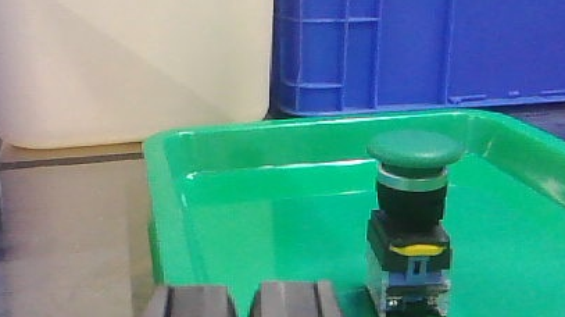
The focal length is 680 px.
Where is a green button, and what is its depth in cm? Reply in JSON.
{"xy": [401, 150], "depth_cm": 27.2}
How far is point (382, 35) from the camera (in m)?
0.573
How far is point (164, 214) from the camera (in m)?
0.332
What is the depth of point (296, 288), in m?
0.104
